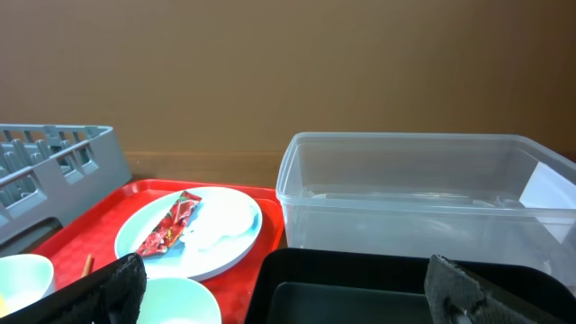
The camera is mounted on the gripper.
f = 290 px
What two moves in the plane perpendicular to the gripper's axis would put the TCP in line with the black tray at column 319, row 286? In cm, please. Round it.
3 cm to the right, then 18 cm down
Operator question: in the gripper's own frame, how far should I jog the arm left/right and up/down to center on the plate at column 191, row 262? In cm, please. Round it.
11 cm to the left, then 18 cm down
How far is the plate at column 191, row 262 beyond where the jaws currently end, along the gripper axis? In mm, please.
191 mm
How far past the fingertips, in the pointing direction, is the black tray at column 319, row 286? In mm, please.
153 mm
